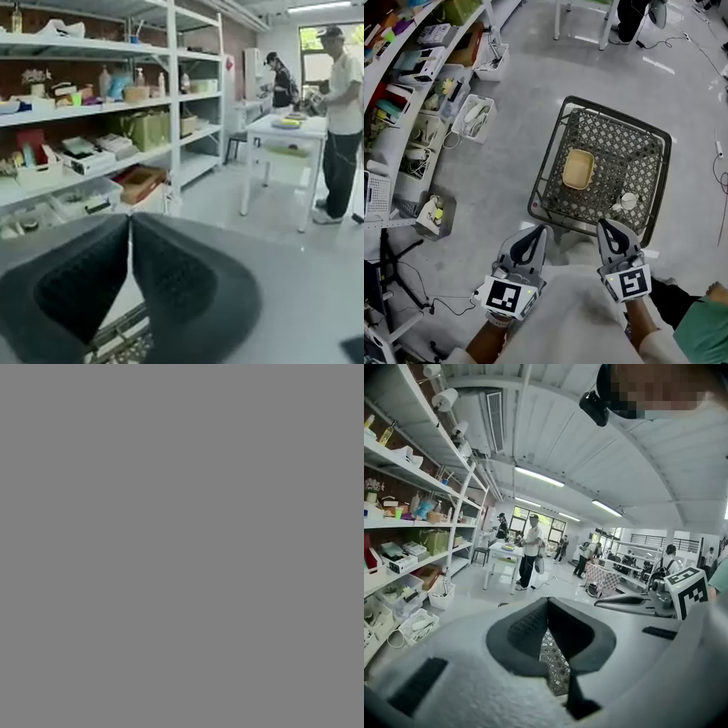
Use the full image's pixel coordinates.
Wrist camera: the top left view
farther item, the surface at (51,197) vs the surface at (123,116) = surface at (123,116)
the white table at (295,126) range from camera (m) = 1.7
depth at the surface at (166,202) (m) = 1.9
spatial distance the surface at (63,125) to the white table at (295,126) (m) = 1.9
